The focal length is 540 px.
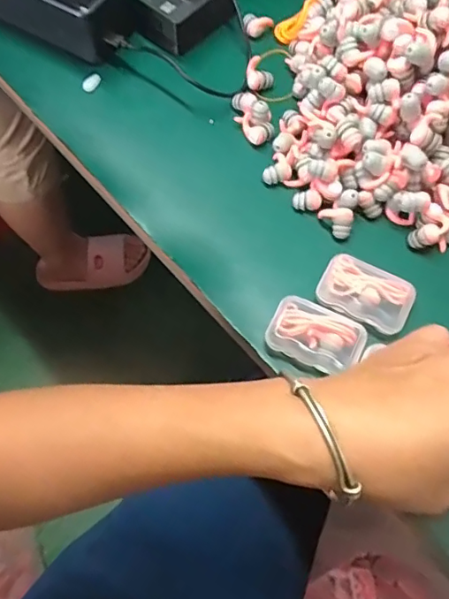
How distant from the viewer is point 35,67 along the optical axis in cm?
40.8

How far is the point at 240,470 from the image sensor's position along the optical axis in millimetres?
235

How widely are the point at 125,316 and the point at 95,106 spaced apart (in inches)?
35.05

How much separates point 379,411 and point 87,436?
0.421ft

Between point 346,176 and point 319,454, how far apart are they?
204mm

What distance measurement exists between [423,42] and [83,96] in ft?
0.80

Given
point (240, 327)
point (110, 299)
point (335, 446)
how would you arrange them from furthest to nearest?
point (110, 299)
point (240, 327)
point (335, 446)

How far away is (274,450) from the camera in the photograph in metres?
0.23

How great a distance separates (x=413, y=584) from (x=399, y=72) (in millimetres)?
835

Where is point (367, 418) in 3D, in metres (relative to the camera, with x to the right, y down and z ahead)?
(0.061, 0.051, 0.236)

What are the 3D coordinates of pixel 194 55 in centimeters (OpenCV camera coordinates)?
(-2.5, -19.9, 42.9)

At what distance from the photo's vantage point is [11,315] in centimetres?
112.4

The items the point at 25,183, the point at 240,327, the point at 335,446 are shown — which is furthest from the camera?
the point at 25,183

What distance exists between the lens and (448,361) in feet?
0.82

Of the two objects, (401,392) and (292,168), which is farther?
(292,168)

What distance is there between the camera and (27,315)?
1.14 meters

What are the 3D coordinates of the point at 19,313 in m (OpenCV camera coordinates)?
(-0.437, 0.029, 1.131)

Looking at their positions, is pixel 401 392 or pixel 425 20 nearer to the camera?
pixel 401 392

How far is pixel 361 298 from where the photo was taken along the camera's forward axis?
0.33 m

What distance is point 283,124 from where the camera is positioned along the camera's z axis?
0.38 metres

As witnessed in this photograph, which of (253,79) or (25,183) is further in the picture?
(25,183)

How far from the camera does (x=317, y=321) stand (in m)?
0.32

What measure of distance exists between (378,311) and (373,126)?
126 mm
